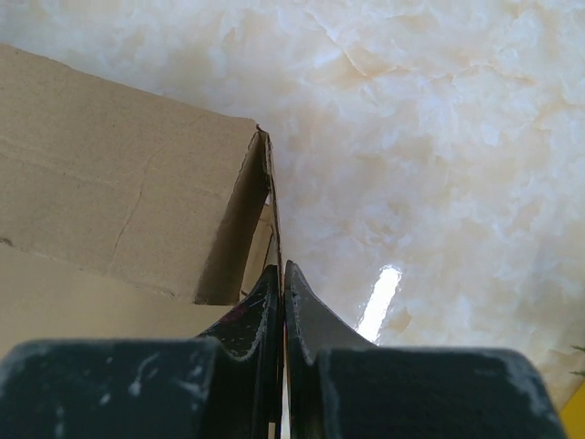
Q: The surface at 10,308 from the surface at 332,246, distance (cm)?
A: 26.4 cm
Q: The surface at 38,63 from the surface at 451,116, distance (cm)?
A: 27.4 cm
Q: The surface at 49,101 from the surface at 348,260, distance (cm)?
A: 22.8 cm
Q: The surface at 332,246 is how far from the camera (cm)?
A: 29.0 cm
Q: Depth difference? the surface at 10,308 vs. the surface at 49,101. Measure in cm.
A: 17.4 cm
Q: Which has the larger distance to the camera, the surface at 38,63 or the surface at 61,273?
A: the surface at 61,273
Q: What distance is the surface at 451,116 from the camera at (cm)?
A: 28.7 cm
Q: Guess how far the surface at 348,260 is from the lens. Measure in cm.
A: 29.1 cm
